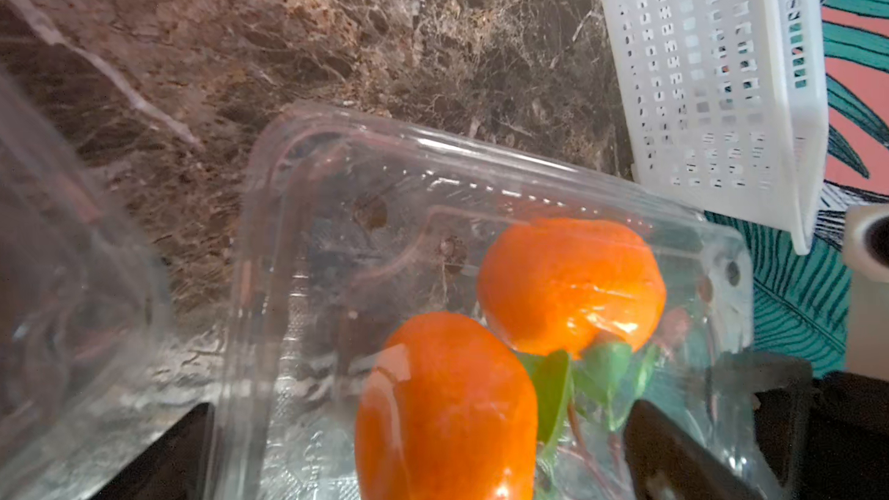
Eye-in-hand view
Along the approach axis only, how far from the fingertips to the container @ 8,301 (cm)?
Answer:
1.5 centimeters
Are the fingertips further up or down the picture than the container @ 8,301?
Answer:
down
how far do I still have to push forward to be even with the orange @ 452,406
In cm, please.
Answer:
1.2 centimeters
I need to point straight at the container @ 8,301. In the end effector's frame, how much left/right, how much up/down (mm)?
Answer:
left by 99 millimeters, up by 21 millimeters
